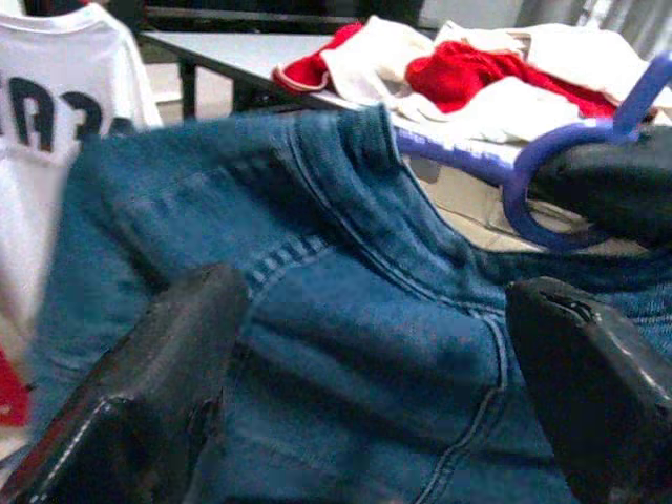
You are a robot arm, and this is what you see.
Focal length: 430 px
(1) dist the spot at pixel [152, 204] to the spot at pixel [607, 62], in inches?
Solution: About 30.0 inches
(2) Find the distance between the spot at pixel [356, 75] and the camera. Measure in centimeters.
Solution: About 61.1 centimeters
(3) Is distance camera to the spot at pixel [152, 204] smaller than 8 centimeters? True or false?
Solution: False
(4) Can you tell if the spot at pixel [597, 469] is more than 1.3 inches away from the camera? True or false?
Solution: True
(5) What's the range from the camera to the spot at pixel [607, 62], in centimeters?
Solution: About 66.1 centimeters
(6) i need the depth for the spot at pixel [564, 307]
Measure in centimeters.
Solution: About 7.8 centimeters
